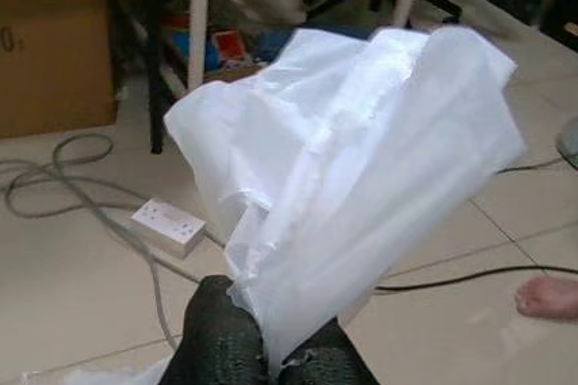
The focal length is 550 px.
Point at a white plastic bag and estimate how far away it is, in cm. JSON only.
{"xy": [330, 157], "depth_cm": 8.3}
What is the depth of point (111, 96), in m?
1.31
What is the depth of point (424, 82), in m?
0.08
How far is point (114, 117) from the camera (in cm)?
136.3
